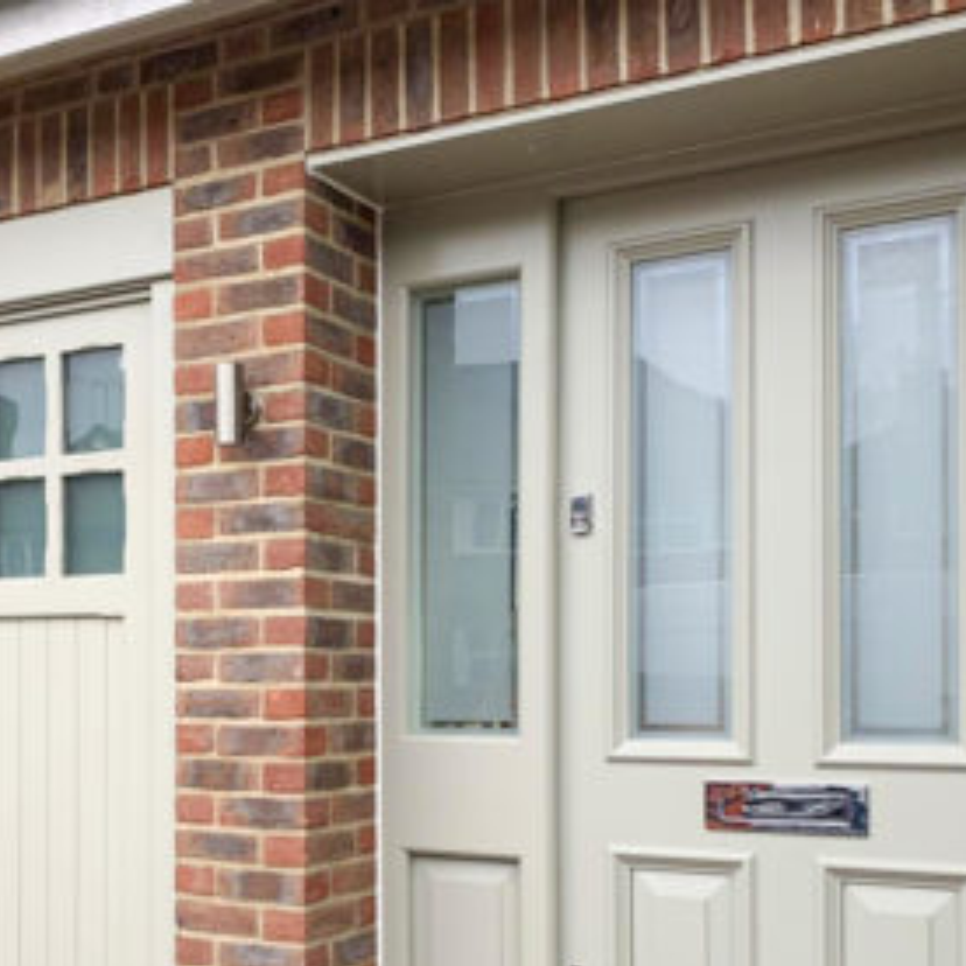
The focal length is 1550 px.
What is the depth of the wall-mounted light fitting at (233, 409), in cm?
332.0
